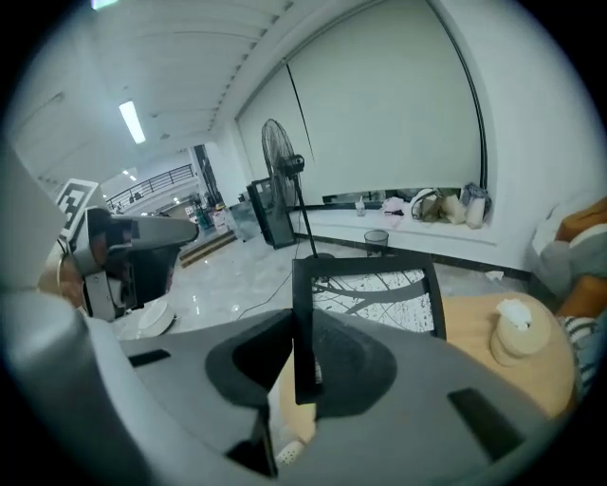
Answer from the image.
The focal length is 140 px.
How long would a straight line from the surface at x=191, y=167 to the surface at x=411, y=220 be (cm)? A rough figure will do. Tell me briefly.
Looks like 890 centimetres.
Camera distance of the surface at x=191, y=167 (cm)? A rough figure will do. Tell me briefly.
Depth: 575 centimetres.
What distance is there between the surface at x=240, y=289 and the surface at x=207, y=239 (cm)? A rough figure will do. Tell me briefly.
230 centimetres or so.
